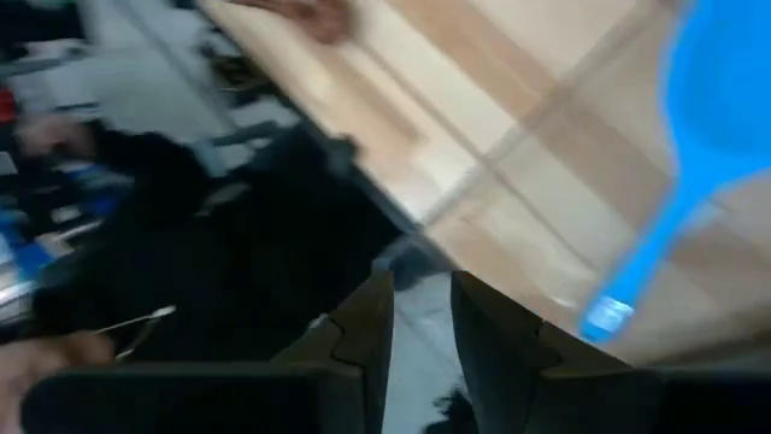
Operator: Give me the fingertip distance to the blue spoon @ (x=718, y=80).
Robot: 0.175 m
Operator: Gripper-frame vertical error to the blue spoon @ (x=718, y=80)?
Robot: up by 0.053 m
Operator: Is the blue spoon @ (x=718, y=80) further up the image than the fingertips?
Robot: yes
